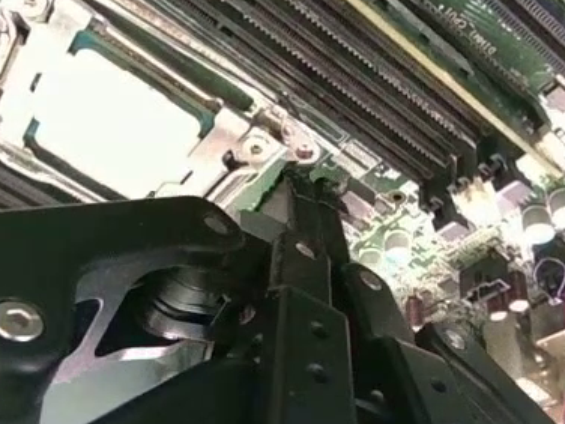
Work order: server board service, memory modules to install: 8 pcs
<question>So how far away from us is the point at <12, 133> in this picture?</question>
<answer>Around 18 centimeters.</answer>
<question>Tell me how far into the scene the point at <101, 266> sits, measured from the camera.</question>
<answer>I'd estimate 9 centimeters.</answer>
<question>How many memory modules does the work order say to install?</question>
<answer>8 pcs</answer>
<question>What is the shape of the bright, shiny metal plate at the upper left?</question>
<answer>Rectangular</answer>
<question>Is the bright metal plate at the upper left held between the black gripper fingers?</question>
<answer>No</answer>
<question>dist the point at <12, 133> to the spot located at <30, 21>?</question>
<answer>It comes to 4 centimeters.</answer>
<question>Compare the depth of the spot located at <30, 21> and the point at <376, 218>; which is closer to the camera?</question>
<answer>The spot located at <30, 21>, by the look of it.</answer>
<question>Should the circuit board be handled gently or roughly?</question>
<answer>Gently</answer>
